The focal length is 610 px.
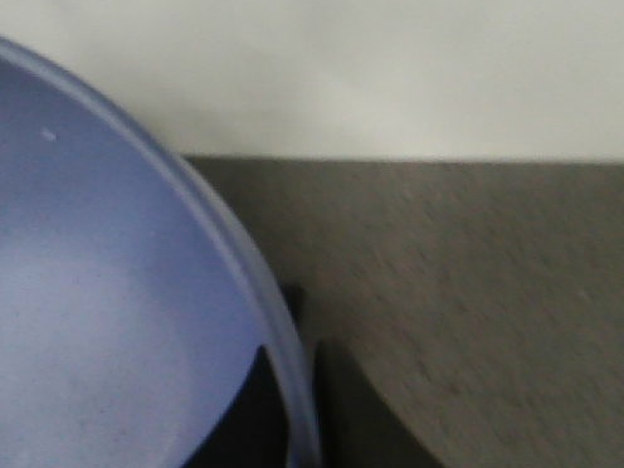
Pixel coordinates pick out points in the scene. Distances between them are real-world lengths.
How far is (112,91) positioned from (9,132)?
0.882 feet

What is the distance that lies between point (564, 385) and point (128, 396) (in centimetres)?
26.3

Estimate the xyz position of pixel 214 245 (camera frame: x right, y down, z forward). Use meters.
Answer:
(-0.022, 0.003, 0.142)

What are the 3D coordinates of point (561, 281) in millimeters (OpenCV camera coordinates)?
(149, 28, 373)

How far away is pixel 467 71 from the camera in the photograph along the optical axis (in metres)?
0.364

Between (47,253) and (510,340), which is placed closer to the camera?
(47,253)

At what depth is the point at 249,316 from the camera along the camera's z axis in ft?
0.458

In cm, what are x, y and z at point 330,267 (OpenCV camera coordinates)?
(1.2, 2.2, 40.0)

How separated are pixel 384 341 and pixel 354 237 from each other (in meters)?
0.074

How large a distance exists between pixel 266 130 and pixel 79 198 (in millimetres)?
273

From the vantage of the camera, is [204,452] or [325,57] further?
[325,57]

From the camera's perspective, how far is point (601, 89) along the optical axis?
371 mm

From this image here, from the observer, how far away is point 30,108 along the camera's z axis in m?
0.132

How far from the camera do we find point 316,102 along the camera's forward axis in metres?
0.391

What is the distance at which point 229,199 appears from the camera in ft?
1.431

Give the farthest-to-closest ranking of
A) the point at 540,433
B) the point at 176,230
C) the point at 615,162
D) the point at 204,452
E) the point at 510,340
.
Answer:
the point at 615,162 > the point at 510,340 > the point at 540,433 > the point at 176,230 > the point at 204,452

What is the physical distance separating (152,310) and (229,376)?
26 millimetres

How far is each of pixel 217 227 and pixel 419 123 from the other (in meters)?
0.285

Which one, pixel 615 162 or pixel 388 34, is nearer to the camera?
pixel 388 34

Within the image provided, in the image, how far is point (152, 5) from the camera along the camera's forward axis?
340mm

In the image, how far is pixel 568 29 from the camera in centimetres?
33.6

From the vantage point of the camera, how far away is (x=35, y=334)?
0.520 feet

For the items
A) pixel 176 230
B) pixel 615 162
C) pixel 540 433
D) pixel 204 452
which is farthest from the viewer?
pixel 615 162
